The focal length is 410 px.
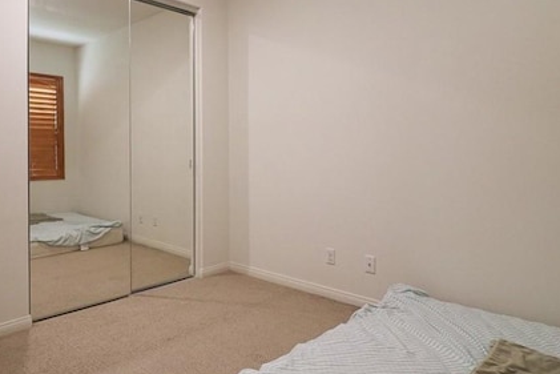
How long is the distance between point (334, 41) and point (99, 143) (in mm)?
1937

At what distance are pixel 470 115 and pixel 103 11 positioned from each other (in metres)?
2.62

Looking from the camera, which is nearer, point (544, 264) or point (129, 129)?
point (544, 264)

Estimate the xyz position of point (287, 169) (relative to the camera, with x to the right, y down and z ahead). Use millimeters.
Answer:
(51, -146, 3361)

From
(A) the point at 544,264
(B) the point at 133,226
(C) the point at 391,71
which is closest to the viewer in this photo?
(A) the point at 544,264

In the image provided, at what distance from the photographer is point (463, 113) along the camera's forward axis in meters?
2.53

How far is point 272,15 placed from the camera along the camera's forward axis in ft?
11.0

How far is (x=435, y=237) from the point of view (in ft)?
8.83

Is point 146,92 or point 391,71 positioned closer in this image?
point 391,71

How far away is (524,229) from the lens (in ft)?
7.87

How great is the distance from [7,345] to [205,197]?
5.98 ft

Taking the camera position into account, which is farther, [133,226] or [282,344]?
[133,226]

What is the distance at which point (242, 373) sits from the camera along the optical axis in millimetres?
1559

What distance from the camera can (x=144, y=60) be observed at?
333 cm

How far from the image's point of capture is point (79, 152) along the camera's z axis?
9.33ft

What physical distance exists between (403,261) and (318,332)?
0.73 meters

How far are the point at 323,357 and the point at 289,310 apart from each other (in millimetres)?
1251

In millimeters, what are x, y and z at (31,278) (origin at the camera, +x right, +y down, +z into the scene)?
(-1616, 597, 2510)

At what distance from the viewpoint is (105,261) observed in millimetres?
3138

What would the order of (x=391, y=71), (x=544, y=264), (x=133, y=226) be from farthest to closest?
1. (x=133, y=226)
2. (x=391, y=71)
3. (x=544, y=264)

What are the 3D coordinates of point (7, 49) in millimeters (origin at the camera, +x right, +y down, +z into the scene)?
(-1675, -841, 2275)

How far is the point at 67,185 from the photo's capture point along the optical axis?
109 inches

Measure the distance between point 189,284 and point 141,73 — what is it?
1.83 m
